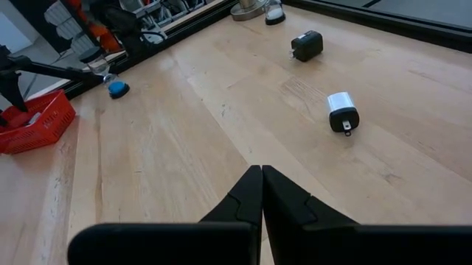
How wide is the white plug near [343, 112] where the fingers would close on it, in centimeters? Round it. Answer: 3 cm.
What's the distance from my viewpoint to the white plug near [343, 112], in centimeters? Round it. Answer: 25 cm.
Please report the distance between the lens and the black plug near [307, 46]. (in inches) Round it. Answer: 14 in.
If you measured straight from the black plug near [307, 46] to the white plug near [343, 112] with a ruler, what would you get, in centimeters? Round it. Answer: 16 cm.
